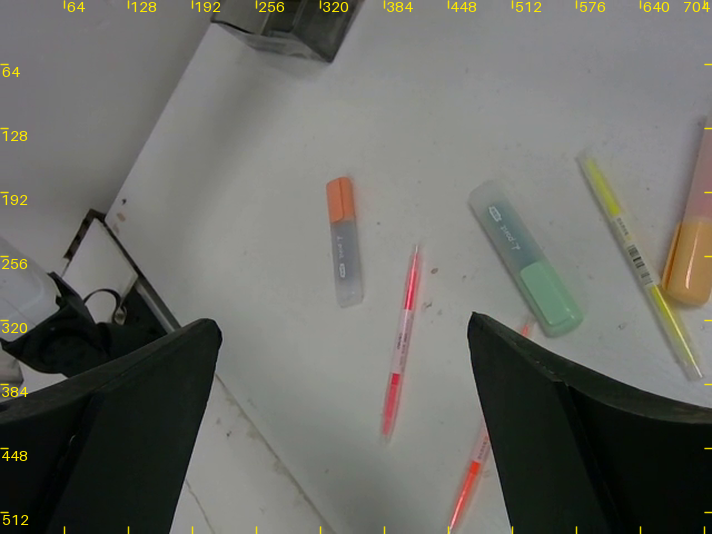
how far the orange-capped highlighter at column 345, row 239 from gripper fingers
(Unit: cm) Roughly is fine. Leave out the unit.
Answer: 24
